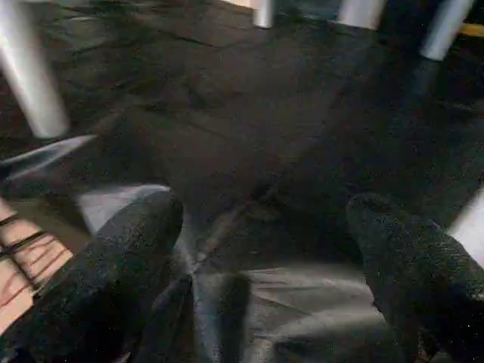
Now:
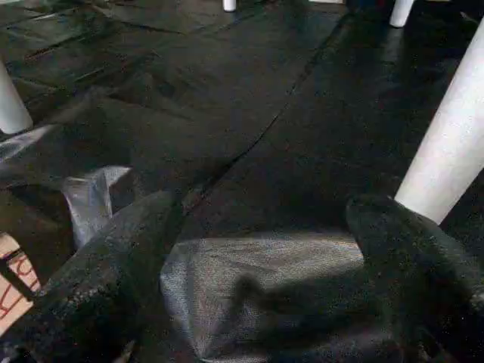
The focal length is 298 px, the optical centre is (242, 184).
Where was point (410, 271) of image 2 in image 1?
on the gripper
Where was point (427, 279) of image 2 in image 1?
on the gripper
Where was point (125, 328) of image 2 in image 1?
on the gripper
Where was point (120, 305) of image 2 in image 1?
on the gripper
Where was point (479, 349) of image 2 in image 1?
on the gripper
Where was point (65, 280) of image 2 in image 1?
on the gripper
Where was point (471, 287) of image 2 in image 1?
on the gripper
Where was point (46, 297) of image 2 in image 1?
on the gripper
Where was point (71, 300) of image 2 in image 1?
on the gripper
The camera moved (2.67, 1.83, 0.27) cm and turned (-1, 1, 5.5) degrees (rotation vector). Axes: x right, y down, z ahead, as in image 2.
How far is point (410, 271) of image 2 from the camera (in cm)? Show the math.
In image 1: it moves with the camera, so can't triangulate
Depth ≈ 7.1 cm
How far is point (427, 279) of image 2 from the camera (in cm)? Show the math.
In image 1: it moves with the camera, so can't triangulate
Depth ≈ 6.7 cm
